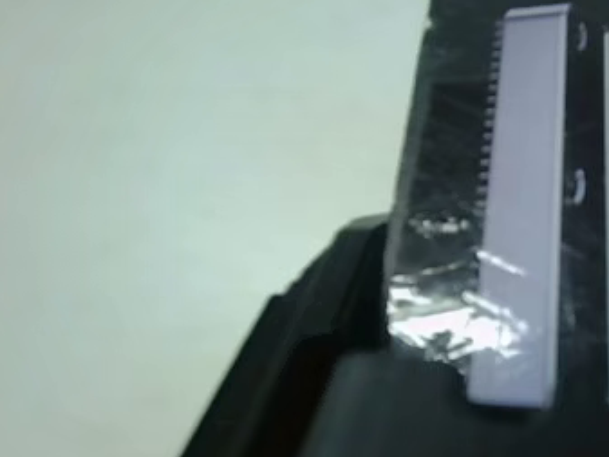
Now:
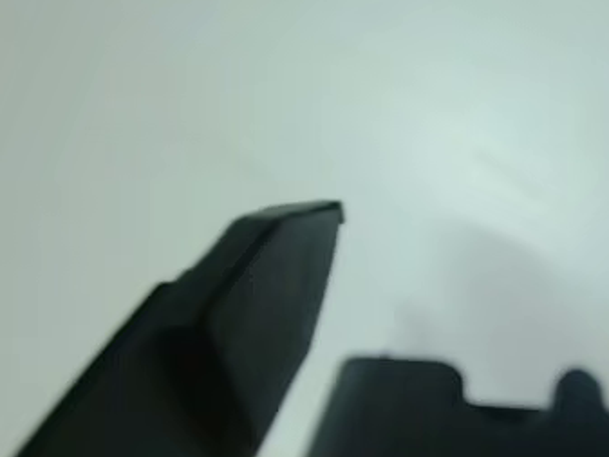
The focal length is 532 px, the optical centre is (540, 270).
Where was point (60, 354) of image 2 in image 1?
out of view
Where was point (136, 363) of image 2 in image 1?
on the gripper
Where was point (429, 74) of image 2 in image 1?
out of view
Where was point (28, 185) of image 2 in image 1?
out of view
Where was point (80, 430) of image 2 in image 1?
on the gripper
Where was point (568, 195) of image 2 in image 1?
out of view
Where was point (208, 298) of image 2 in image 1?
on the gripper
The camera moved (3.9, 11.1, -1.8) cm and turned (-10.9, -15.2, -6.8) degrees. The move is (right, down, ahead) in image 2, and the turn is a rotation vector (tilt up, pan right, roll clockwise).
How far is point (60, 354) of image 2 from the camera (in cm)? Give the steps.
Same point in image 1: out of view, so can't triangulate
Depth by eye ~ 17.8 cm
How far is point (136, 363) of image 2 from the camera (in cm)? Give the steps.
Same point in image 1: it moves with the camera, so can't triangulate
Depth by eye ~ 6.8 cm
